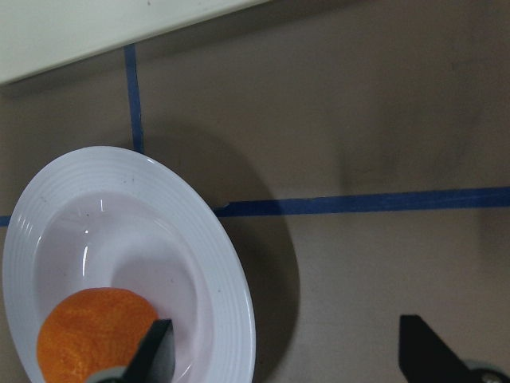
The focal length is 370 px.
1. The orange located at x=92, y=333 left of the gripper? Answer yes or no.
Yes
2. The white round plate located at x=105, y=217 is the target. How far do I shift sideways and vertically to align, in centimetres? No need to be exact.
Slide 12 cm to the left and 3 cm up.
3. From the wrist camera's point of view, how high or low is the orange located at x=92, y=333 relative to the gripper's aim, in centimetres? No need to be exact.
Looks like 3 cm down.
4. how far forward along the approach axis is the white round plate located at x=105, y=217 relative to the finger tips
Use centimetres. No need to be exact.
The white round plate located at x=105, y=217: 11 cm.
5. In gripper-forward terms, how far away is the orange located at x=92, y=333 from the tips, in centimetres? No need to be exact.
Looks like 6 cm.
